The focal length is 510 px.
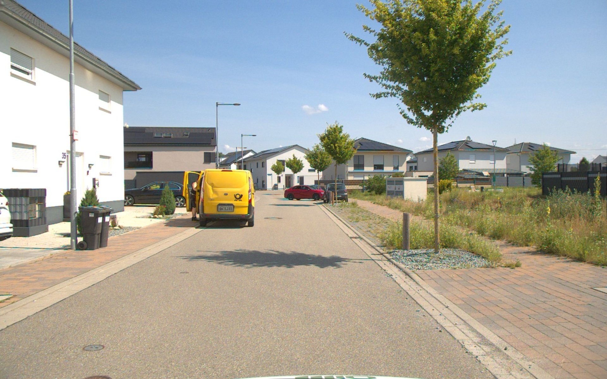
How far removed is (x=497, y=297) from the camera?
7024mm

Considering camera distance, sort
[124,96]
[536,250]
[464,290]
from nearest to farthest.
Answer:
1. [464,290]
2. [536,250]
3. [124,96]

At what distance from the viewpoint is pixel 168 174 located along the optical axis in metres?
67.7

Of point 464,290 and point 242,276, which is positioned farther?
point 242,276

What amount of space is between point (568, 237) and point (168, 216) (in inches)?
662

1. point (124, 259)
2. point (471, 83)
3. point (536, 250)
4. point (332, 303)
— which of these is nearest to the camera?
point (332, 303)

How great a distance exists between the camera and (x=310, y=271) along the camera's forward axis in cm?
933

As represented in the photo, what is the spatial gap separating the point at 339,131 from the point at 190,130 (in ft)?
143

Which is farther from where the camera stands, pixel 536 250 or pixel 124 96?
pixel 124 96

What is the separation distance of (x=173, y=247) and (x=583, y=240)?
9100mm

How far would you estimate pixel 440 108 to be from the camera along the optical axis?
10.4 meters

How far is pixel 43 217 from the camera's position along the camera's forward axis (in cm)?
1521

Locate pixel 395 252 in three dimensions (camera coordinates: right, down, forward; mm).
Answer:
(1966, 1426, 11531)

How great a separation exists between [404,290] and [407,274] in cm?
137

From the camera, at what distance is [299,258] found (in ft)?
36.3

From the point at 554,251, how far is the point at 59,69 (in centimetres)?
1639

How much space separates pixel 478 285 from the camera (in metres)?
7.83

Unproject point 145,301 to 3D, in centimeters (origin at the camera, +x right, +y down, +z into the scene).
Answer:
(-218, 146, 681)

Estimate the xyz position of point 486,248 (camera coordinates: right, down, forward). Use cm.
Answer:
(361, 120, 1039)

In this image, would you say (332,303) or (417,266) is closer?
(332,303)

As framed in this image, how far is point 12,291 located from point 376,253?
7369mm

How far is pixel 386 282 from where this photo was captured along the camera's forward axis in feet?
27.1

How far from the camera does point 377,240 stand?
47.4 ft
